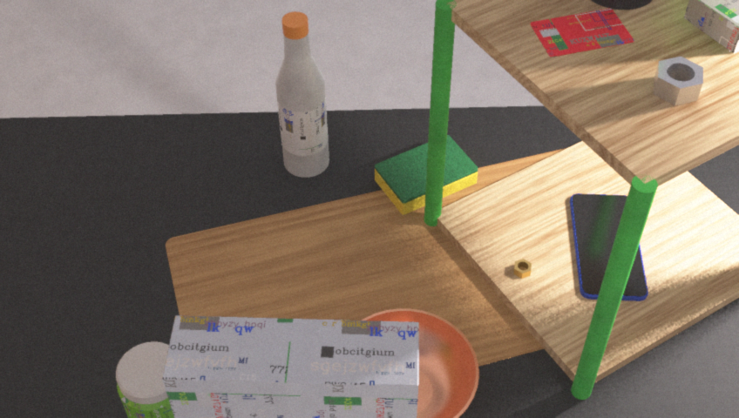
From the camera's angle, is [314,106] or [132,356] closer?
[132,356]

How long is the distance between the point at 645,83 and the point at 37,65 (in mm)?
2017

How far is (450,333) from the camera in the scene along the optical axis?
1.030 meters

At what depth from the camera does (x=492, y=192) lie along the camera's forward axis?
1197mm

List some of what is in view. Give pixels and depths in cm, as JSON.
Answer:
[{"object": "phone", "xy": [598, 243], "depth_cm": 113.0}, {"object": "sponge", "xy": [410, 175], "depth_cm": 119.9}]

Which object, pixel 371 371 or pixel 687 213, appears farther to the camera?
pixel 687 213

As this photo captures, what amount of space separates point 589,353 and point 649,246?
24.0 cm

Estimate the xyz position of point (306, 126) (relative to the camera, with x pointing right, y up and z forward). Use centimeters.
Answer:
(-7.8, 10.1, 117.0)

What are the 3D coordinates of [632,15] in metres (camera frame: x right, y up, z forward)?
(0.256, 0.189, 0.925)

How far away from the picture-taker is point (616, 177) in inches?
47.75

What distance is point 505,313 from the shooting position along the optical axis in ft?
3.583

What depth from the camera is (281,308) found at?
3.605ft

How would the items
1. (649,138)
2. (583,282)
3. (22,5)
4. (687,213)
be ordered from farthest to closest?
1. (22,5)
2. (687,213)
3. (583,282)
4. (649,138)

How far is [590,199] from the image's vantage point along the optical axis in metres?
1.177

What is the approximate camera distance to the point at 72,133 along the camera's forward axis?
1.295 metres

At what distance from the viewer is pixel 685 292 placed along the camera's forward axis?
43.00 inches

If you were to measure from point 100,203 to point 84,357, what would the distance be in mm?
232

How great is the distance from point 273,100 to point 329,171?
120.5cm
